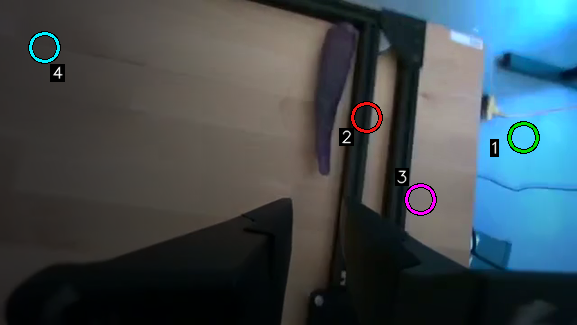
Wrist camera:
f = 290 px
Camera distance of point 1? 111.1cm.
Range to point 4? 27.9cm.
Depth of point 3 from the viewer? 34.1cm.
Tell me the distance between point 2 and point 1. 114.3cm.
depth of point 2 32.6cm.
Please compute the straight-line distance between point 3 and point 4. 42.8cm.
